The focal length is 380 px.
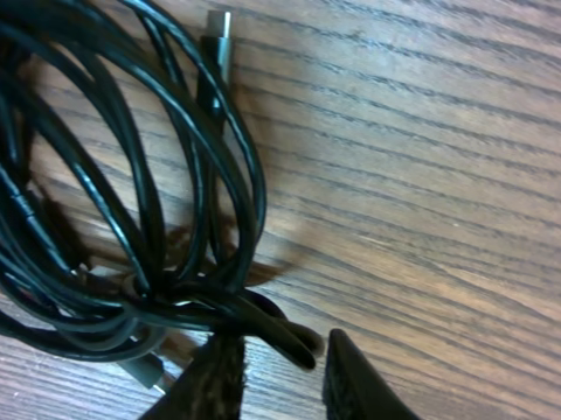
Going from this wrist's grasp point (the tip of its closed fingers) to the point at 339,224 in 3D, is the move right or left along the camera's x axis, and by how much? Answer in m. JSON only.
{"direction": "right", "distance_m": 0.019}

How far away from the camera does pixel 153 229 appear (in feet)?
0.372

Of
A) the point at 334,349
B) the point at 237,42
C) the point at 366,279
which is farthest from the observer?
the point at 366,279

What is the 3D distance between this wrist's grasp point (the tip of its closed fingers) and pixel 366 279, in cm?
5.8

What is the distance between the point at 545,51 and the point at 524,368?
12.6cm

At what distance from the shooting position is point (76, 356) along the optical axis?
131 millimetres

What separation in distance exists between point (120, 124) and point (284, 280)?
0.077 m

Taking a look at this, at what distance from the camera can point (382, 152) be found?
130 mm

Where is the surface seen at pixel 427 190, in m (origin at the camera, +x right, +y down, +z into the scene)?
(0.052, -0.007, 0.134)

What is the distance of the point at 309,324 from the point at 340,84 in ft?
0.296

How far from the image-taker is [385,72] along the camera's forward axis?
122 millimetres

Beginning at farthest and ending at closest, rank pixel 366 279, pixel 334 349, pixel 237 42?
1. pixel 366 279
2. pixel 237 42
3. pixel 334 349

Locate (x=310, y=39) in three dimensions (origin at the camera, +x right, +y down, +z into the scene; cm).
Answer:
(0.9, -5.4, 11.9)

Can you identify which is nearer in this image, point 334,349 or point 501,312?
point 334,349

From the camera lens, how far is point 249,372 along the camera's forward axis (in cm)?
15.5

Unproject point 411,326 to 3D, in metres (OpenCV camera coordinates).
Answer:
(0.053, 0.046, 0.150)

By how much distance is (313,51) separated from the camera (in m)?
0.120

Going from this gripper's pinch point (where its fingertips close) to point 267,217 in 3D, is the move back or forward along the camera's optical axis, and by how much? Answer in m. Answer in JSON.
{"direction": "forward", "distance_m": 0.041}

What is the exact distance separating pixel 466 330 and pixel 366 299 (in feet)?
0.148

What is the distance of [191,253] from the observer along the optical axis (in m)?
0.128

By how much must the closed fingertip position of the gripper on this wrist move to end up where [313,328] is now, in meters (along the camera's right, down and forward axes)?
(0.011, 0.012, 0.054)

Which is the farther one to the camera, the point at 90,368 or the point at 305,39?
the point at 90,368

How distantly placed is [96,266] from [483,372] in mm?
161

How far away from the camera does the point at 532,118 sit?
0.418 ft

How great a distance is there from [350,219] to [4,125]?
0.379 ft

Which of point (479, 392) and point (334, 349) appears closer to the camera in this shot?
point (334, 349)

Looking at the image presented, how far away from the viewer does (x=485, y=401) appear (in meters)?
0.162
